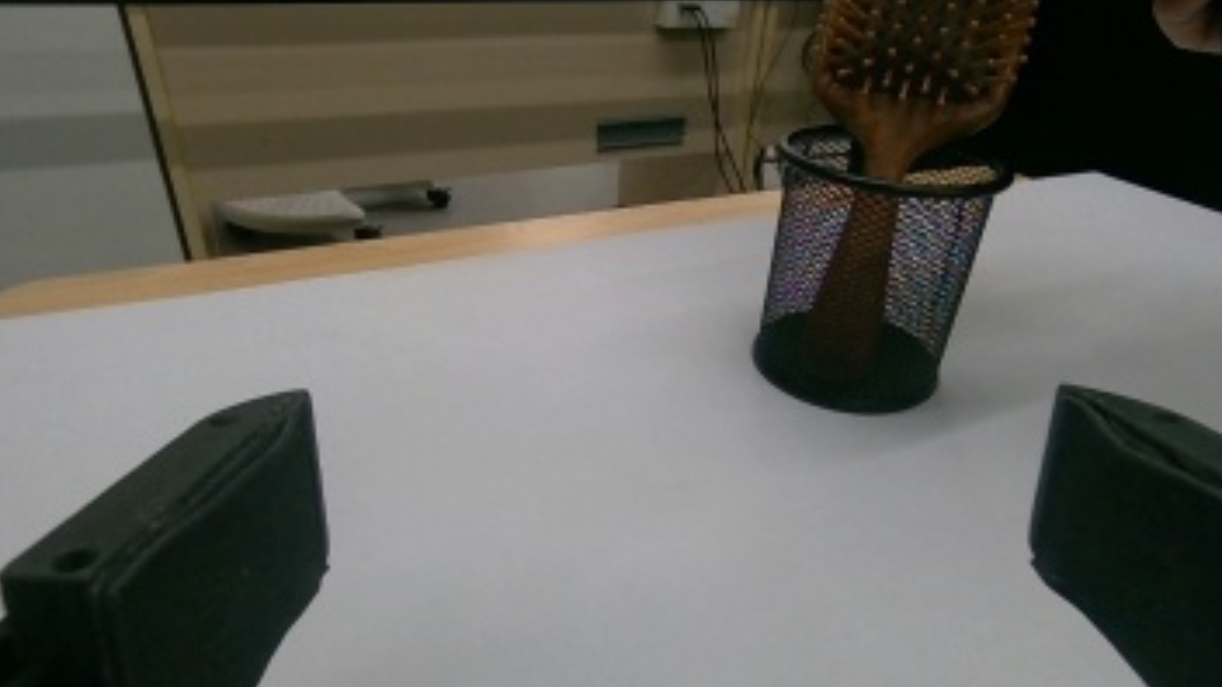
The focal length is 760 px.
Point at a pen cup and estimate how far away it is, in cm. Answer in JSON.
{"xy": [855, 320], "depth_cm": 29.8}
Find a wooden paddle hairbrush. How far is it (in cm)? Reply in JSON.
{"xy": [925, 15], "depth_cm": 29.9}
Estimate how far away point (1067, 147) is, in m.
1.103
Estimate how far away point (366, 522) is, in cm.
24.8
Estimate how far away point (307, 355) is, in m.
0.336
